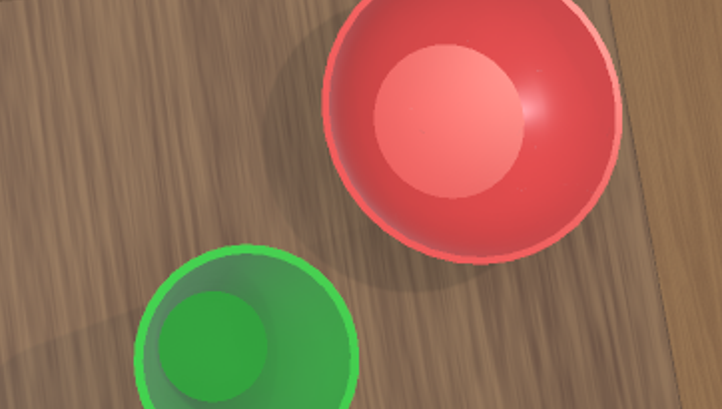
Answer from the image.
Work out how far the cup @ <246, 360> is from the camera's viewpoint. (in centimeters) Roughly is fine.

46 cm or so.

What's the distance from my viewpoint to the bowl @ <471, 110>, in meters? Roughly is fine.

Roughly 0.49 m from the viewpoint.

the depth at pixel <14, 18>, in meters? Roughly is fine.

0.45 m or so.

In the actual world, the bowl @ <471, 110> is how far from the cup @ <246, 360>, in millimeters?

Roughly 151 mm.

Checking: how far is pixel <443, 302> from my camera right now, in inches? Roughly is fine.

Roughly 19 in.

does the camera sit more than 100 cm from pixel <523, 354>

no

